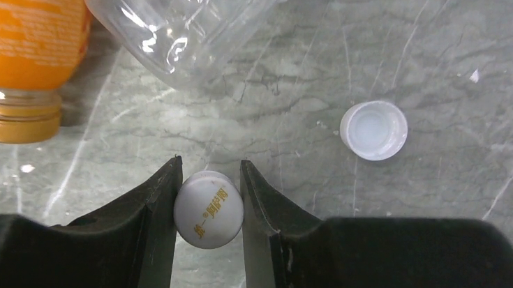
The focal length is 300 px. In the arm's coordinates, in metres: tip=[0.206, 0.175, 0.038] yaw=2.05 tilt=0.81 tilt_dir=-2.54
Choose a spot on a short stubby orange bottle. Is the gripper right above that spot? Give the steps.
Short stubby orange bottle: pixel (12, 14)
Where the gripper would land: (210, 166)
Offset right in the picture ≈ -0.080 m
Offset up in the picture ≈ 0.069 m
Picture right, in the arm's axes = (cos(yaw), sin(yaw)) = (cos(2.05), sin(2.05)) = (-0.461, 0.887)
Picture up, in the arm's axes = (-sin(yaw), cos(yaw)) = (-0.887, -0.461)
Move = offset right × picture right + offset up × picture up = -0.080 × (-0.461, 0.887) + 0.069 × (-0.887, -0.461) = (-0.024, -0.103) m
Goal = tip + move = (0.206, 0.175) + (-0.024, -0.103) = (0.182, 0.072) m
Distance to move = √((-0.024)² + (-0.103)²) = 0.106 m
Lined up (within 0.02 m)? 0.106 ≥ 0.02, so no
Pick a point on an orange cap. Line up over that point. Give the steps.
Orange cap: pixel (8, 124)
Where the gripper would land: (210, 166)
Offset right in the picture ≈ -0.099 m
Offset up in the picture ≈ 0.021 m
Picture right, in the arm's axes = (cos(yaw), sin(yaw)) = (cos(2.05), sin(2.05)) = (-0.461, 0.887)
Picture up, in the arm's axes = (-sin(yaw), cos(yaw)) = (-0.887, -0.461)
Move = offset right × picture right + offset up × picture up = -0.099 × (-0.461, 0.887) + 0.021 × (-0.887, -0.461) = (0.027, -0.097) m
Goal = tip + move = (0.206, 0.175) + (0.027, -0.097) = (0.233, 0.078) m
Distance to move = √(0.027² + (-0.097)²) = 0.101 m
Already lined up (within 0.02 m)? 0.101 ≥ 0.02, so no
